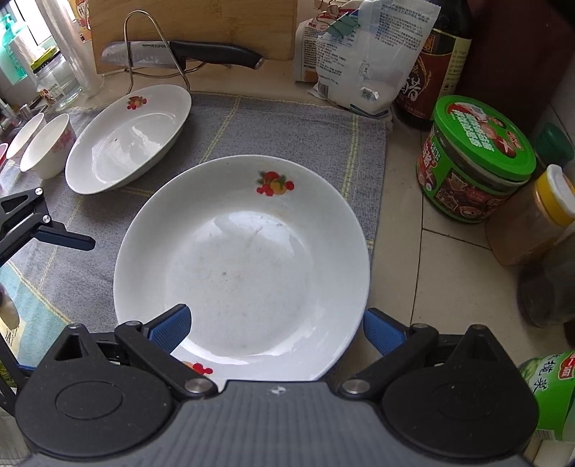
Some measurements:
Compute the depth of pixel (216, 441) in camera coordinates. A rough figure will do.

4 cm.

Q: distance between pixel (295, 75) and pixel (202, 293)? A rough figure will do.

29 cm.

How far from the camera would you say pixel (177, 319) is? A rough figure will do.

11 cm.

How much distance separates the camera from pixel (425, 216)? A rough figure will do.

21 cm.

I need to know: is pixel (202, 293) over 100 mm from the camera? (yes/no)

Yes.

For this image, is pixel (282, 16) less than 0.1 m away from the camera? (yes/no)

No.

